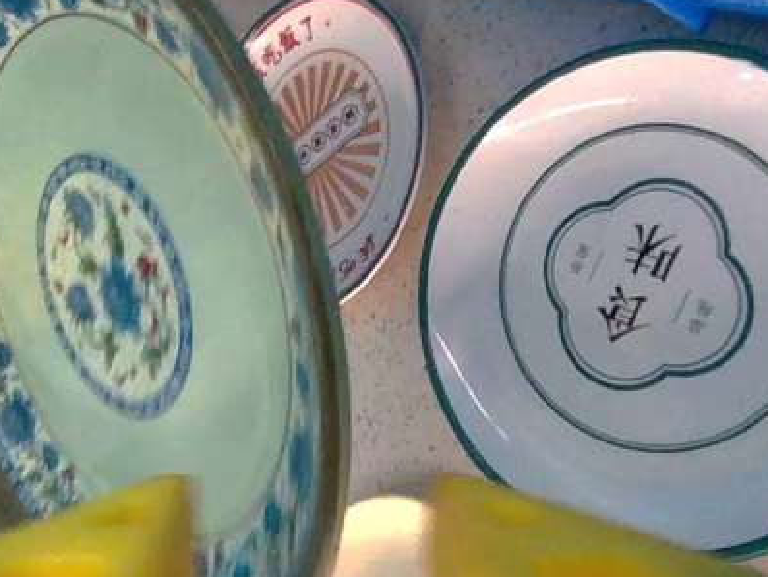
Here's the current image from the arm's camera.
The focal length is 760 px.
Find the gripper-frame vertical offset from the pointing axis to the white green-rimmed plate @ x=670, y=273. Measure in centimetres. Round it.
down 6
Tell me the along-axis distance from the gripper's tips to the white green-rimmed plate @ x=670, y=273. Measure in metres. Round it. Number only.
0.16
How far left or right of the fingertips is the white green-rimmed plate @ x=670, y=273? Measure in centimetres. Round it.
right 13
